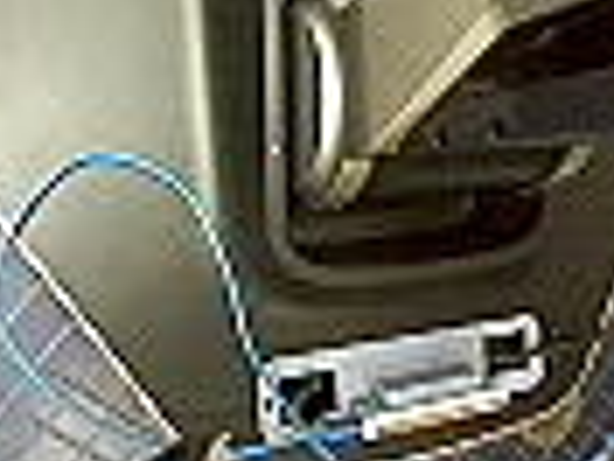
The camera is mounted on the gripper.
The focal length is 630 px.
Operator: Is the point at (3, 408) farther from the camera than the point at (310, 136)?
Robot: Yes
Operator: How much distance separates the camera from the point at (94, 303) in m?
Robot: Judging by eye, the point at (94, 303) is 0.34 m from the camera.
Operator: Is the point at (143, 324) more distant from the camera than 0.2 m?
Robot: Yes
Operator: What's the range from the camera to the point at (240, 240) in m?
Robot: From where the picture was taken, the point at (240, 240) is about 0.37 m away.
